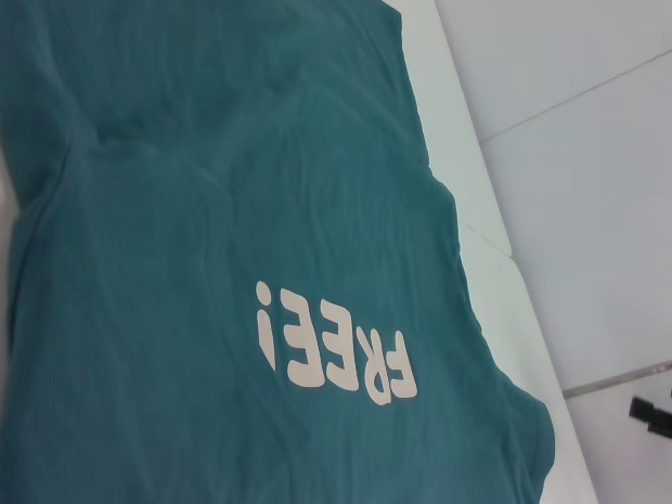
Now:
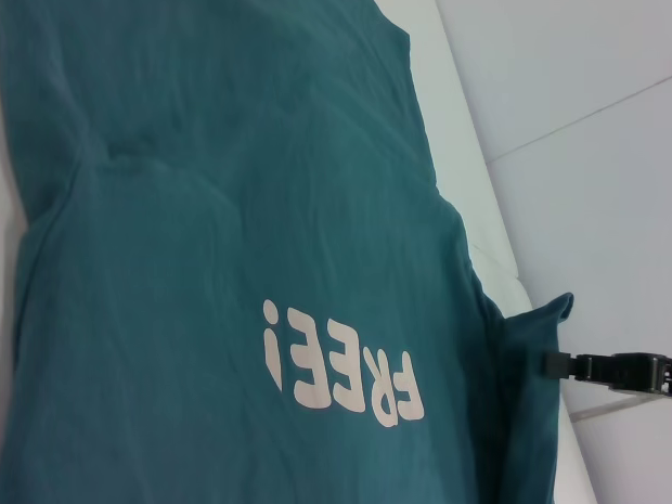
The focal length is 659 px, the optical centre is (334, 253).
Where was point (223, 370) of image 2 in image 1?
[217, 350]
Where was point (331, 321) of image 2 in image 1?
[323, 301]
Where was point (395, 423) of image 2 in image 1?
[388, 401]
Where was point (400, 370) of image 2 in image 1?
[393, 349]
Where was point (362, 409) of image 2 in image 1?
[355, 387]
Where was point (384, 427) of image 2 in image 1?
[377, 405]
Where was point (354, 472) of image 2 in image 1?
[348, 448]
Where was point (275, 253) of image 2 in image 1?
[268, 235]
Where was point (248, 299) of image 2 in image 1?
[241, 282]
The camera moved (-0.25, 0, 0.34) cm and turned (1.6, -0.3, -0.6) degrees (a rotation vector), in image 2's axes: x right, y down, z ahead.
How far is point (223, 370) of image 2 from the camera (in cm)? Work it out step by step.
Same point in image 1: (217, 350)
Lens distortion: small
Without the rotation = (217, 350) rotated by (-1.6, 0.3, 0.6) degrees = (219, 368)
Shift in x = 219 − 223 = -4 px, too small to triangulate
Estimated depth ≈ 28.8 cm
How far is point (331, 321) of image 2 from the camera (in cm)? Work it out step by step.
Same point in image 1: (323, 301)
Lens distortion: small
Without the rotation = (323, 301) rotated by (-1.6, 0.3, 0.6) degrees = (326, 319)
Shift in x = 326 − 331 = -5 px, too small to triangulate
Estimated depth ≈ 39.2 cm
